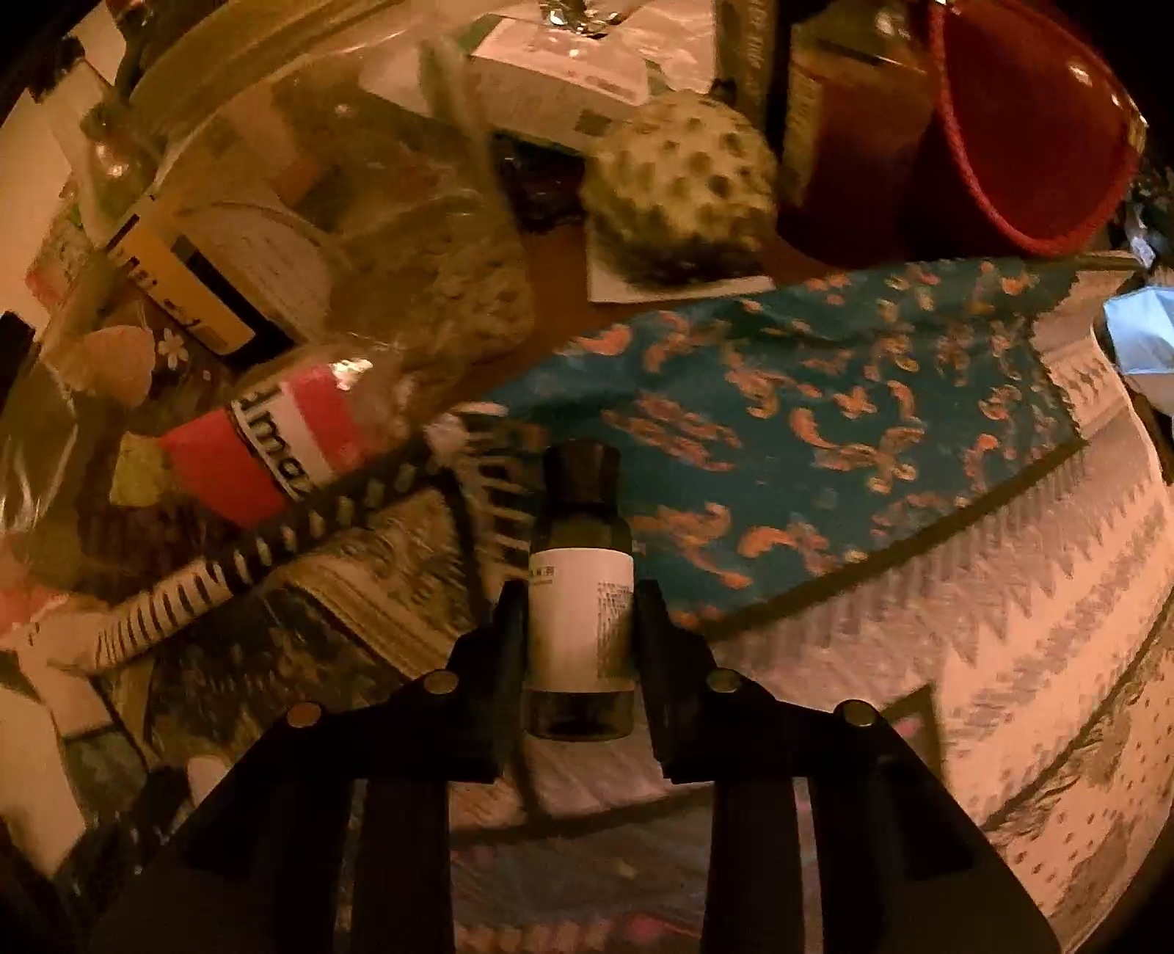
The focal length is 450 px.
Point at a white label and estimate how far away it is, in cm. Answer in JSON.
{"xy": [580, 588], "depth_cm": 10.3}
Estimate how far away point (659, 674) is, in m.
0.082
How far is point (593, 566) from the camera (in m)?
0.105
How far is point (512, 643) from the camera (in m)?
0.093
